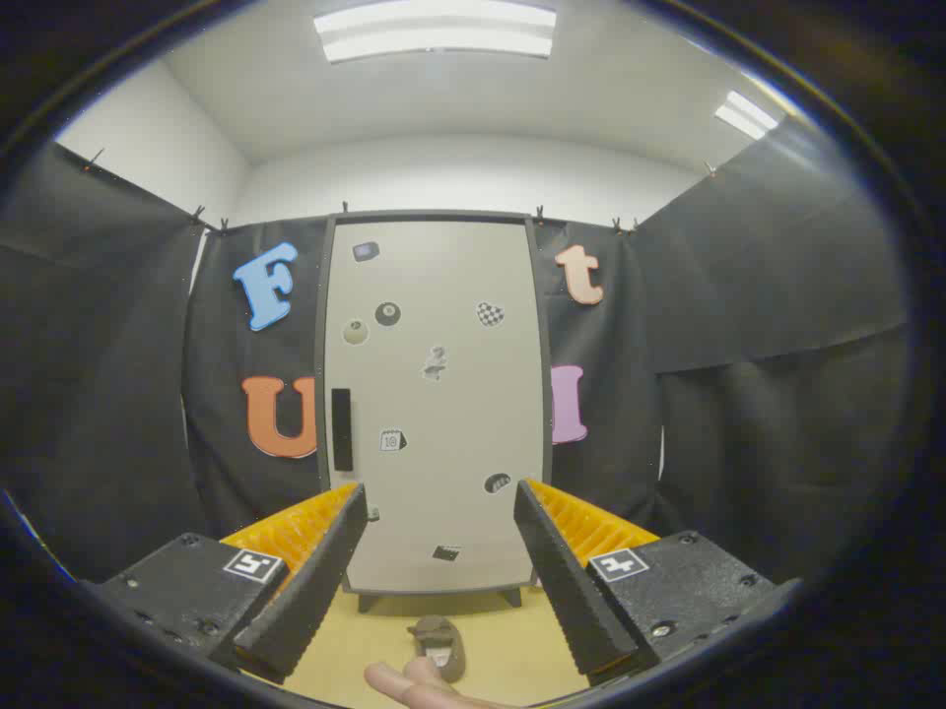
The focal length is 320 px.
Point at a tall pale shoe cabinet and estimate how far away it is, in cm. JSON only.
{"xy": [436, 404], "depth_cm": 49.0}
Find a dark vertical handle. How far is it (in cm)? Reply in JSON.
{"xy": [342, 429], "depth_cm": 46.8}
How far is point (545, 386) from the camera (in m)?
0.496
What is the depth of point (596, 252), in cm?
120.3
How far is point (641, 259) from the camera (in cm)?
103.8
